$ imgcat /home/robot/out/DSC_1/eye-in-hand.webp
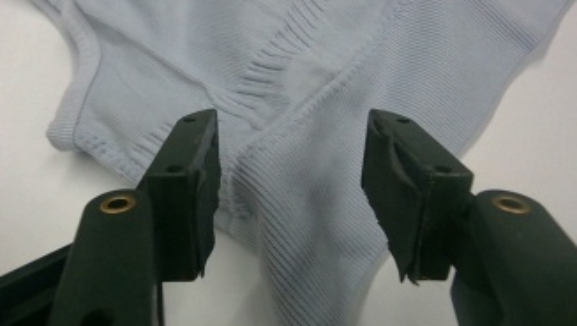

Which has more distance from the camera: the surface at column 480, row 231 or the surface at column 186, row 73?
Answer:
surface at column 186, row 73
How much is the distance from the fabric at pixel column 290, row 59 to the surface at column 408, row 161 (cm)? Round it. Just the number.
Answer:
8
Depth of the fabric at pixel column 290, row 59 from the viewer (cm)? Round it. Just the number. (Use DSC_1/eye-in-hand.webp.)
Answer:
15
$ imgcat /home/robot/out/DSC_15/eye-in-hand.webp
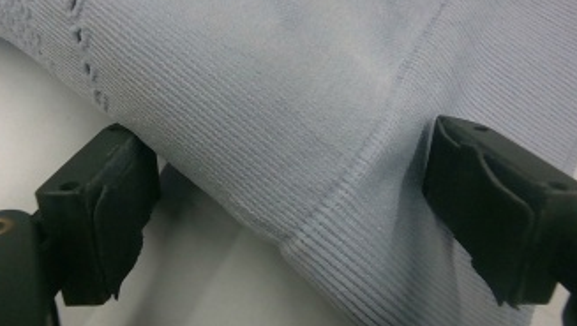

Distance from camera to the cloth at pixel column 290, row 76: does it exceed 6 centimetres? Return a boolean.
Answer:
True
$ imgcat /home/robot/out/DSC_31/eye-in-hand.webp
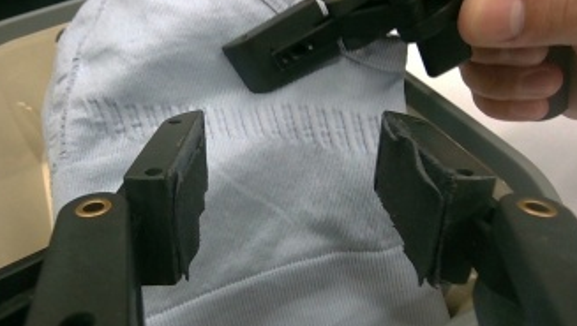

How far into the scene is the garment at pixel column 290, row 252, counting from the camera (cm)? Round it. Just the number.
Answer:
15
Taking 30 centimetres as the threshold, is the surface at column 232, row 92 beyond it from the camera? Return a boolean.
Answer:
False
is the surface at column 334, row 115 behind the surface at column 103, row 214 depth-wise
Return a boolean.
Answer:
True
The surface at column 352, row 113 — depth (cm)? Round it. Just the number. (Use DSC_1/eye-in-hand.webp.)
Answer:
14
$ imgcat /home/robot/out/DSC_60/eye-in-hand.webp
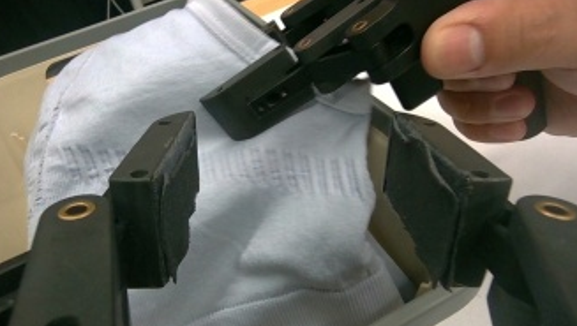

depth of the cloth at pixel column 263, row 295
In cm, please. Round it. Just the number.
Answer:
16
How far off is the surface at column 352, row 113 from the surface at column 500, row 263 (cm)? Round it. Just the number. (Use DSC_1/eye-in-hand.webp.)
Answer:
9
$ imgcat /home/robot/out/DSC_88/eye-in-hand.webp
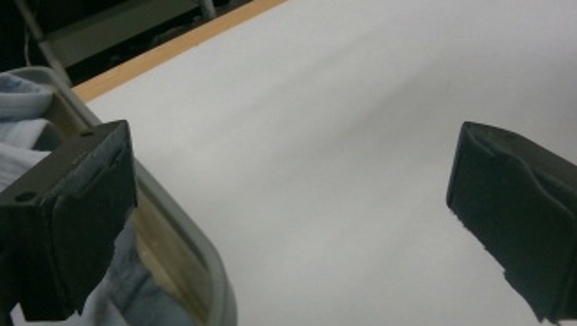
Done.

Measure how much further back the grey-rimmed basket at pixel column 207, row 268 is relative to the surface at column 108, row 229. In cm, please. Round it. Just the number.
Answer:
4
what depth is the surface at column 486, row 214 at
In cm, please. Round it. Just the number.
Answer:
9
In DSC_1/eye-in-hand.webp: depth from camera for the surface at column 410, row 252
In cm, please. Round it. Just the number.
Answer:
8
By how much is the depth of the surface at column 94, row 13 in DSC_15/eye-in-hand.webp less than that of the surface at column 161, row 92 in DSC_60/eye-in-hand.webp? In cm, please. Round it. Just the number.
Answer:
9
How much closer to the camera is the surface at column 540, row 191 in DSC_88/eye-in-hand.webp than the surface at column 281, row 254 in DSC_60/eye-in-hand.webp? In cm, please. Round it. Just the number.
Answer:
8
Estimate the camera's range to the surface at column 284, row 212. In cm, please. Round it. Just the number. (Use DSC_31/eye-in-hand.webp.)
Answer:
15
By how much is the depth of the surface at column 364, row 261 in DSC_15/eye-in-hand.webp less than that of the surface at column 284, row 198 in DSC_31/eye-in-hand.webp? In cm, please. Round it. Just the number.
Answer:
7
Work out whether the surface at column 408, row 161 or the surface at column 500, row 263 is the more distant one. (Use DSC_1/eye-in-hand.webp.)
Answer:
surface at column 408, row 161
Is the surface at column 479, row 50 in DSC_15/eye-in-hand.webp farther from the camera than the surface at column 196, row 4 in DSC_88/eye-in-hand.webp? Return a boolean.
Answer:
False
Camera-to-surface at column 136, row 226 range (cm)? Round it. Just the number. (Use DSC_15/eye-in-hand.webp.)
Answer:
8
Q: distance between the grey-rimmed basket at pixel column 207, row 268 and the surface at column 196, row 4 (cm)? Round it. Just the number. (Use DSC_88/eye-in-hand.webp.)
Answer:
193
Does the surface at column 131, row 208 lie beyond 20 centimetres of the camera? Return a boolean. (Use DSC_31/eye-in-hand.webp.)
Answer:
False
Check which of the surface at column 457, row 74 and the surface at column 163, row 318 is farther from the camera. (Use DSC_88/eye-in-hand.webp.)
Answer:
surface at column 457, row 74
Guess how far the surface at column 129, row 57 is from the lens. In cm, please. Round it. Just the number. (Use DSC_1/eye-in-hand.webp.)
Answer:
17
